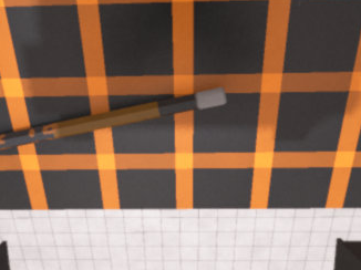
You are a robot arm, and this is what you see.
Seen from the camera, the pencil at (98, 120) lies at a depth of 6.8 inches.
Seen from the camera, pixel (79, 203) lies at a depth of 7.9 inches.
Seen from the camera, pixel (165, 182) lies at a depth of 7.7 inches.
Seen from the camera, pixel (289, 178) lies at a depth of 7.7 inches.
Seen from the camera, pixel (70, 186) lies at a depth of 7.8 inches.
